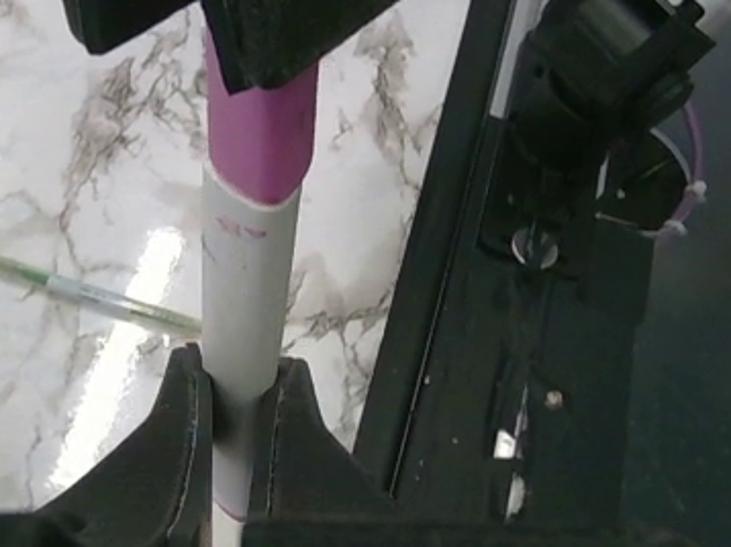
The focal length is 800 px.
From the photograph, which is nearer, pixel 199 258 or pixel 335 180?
pixel 199 258

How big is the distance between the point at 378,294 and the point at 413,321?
26 millimetres

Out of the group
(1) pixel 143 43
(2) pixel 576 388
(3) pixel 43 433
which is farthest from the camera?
(1) pixel 143 43

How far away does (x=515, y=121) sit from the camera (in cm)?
54.7

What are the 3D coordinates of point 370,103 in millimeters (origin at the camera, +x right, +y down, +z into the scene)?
(2, -115, 545)

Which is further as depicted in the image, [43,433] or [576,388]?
[576,388]

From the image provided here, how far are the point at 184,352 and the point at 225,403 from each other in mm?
24

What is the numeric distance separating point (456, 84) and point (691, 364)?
0.240 meters

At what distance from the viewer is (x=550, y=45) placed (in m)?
0.456

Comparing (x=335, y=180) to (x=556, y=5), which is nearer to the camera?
(x=556, y=5)

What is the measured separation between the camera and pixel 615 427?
0.480 meters

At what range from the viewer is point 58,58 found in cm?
49.7

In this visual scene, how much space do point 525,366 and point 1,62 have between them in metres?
0.375

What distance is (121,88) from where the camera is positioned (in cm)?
49.9

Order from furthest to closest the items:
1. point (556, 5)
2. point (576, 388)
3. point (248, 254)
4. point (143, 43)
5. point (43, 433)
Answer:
point (143, 43)
point (576, 388)
point (556, 5)
point (43, 433)
point (248, 254)

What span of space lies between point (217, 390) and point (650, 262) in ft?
1.532

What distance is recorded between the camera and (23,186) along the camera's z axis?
45.1 centimetres

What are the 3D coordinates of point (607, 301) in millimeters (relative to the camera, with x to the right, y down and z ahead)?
(150, 17, 519)

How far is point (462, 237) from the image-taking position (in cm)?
51.3

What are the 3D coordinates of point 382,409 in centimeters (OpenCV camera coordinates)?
(0.9, 7.5, 44.8)

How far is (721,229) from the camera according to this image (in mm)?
570

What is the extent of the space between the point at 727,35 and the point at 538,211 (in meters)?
0.268

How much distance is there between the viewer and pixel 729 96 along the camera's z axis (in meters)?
0.632
